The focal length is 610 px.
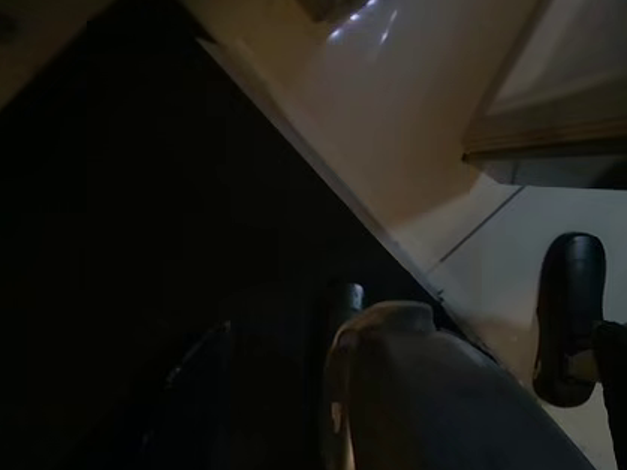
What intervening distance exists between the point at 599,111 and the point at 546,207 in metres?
0.330

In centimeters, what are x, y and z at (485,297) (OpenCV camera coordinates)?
(17.9, 6.4, 61.3)

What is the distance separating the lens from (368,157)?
0.594 meters

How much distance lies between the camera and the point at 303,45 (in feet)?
1.886

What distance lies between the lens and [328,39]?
57.5 cm

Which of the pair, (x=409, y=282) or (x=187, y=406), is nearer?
(x=187, y=406)

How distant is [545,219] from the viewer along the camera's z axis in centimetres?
61.0

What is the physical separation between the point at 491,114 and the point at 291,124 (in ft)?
0.609

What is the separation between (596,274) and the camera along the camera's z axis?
59.2 cm

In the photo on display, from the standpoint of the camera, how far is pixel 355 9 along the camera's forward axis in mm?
572

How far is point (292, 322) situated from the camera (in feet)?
1.957

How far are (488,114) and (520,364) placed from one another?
0.879 ft

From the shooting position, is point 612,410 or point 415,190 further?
point 415,190

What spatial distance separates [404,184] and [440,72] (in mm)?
113

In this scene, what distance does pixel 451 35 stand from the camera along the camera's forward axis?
0.582 m

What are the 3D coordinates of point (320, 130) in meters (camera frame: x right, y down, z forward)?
(0.008, -0.099, 0.588)

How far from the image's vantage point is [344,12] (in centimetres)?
57.2

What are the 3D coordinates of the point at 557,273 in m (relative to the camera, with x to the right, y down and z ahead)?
(0.251, 0.038, 0.601)

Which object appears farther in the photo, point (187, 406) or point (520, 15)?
point (520, 15)

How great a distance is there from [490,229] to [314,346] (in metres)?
0.214

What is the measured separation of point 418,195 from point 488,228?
8.2cm
